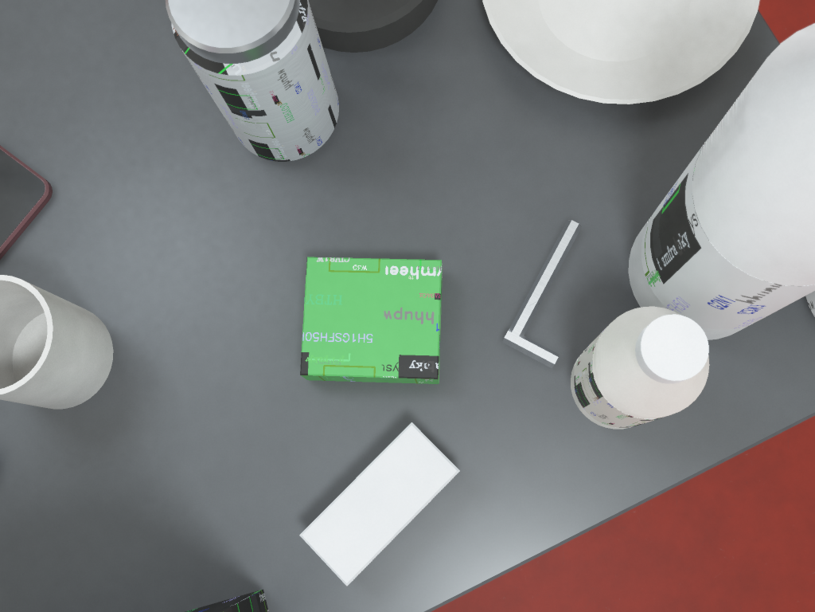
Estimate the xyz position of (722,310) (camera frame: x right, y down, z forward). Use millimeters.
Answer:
(164, 2, 464)

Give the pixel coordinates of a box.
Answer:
(372, 320)

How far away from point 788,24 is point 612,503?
129.6 cm

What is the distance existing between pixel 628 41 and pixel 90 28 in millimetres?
364

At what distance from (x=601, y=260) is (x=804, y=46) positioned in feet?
0.82

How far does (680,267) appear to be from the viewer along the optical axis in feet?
1.49

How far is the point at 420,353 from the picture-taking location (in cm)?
52.8

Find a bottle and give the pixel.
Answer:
(641, 368)

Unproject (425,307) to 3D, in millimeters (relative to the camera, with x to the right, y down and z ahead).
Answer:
(11, 1, 533)

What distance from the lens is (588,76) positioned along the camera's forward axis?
573 millimetres

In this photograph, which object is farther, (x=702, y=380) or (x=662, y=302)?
(x=662, y=302)

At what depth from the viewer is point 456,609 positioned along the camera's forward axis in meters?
1.39

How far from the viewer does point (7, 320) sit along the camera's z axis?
54.8cm

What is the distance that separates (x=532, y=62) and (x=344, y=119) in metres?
0.13

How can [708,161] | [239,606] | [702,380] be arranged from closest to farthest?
1. [708,161]
2. [702,380]
3. [239,606]

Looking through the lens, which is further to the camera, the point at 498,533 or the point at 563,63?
the point at 563,63

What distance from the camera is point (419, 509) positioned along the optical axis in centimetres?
50.5

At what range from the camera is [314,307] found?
53.7cm

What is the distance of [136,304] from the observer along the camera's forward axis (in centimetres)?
57.3
